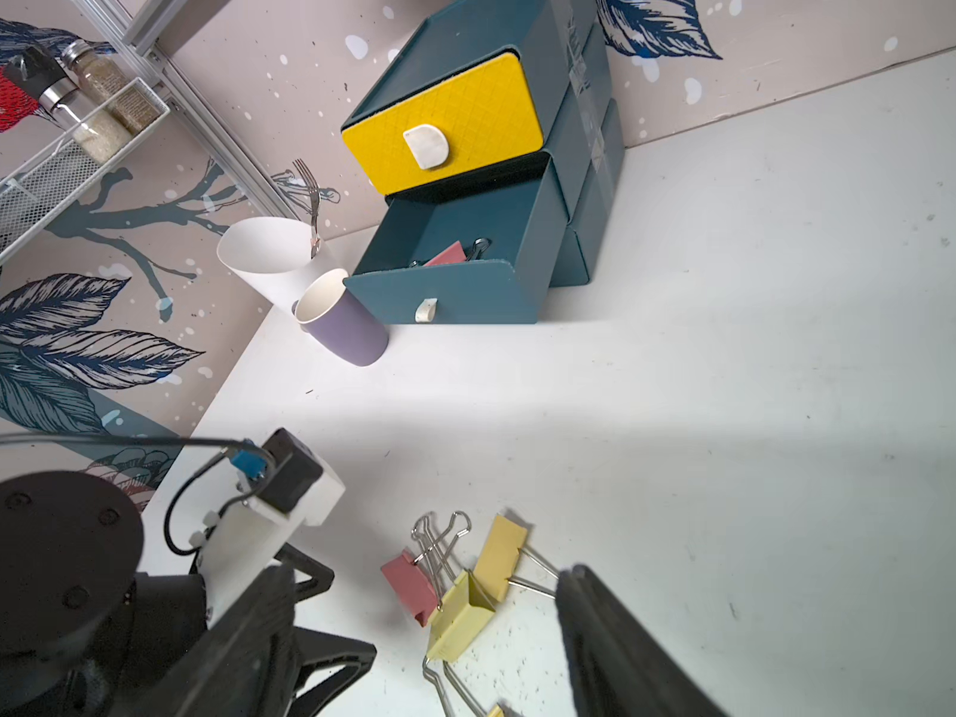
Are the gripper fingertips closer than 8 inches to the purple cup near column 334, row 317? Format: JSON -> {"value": false}
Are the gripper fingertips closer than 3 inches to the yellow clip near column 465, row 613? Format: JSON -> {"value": false}
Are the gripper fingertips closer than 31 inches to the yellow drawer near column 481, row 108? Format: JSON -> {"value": true}
